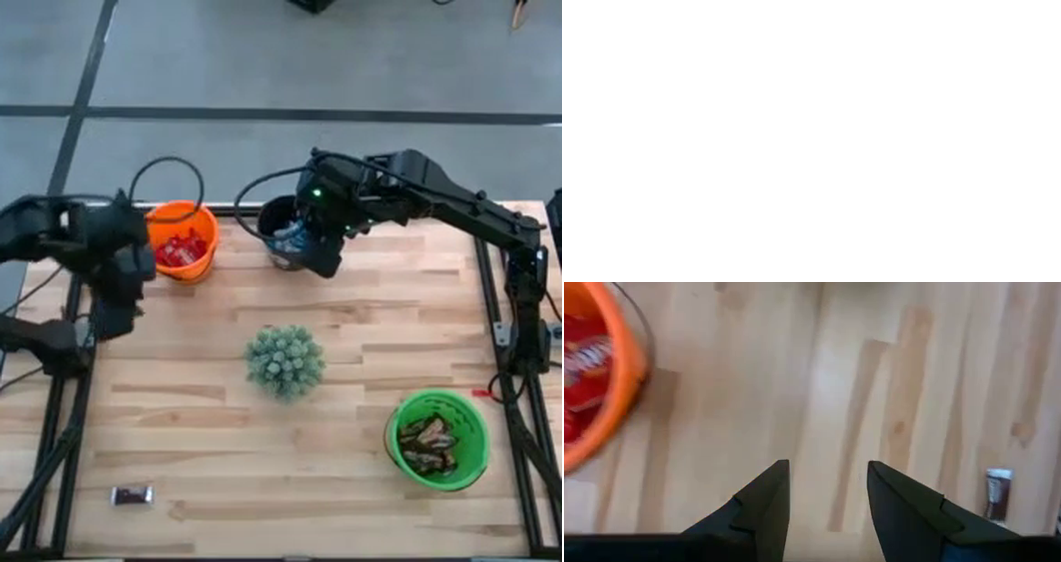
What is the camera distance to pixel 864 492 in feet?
1.192

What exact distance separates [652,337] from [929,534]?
1.111 feet

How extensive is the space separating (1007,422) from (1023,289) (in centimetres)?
17.1

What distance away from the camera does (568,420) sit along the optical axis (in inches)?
9.33

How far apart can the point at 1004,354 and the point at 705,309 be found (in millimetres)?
371

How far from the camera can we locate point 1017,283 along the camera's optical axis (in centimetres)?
38.0

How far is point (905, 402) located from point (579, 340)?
0.338 metres

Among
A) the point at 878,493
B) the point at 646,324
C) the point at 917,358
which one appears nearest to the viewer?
the point at 878,493

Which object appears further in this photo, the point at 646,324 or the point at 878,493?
the point at 646,324

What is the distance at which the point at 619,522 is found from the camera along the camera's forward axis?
318 millimetres

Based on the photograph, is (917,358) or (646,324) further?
(917,358)

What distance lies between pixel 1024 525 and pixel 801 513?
0.304m

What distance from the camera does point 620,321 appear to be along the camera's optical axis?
18.9 centimetres

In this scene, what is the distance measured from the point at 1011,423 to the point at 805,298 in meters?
0.308

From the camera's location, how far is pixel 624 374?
192 mm

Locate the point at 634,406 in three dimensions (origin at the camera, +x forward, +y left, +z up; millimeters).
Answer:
(313, 194, 17)

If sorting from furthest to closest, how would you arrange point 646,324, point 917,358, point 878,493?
point 917,358
point 646,324
point 878,493

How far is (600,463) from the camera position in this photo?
0.311m

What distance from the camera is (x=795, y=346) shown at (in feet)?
1.111

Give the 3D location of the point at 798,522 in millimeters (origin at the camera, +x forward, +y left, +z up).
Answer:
(352, 17, -121)

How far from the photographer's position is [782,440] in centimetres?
34.3

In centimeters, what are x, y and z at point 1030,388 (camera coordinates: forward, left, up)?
(39.2, -28.6, 4.3)

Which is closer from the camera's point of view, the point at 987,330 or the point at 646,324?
the point at 646,324
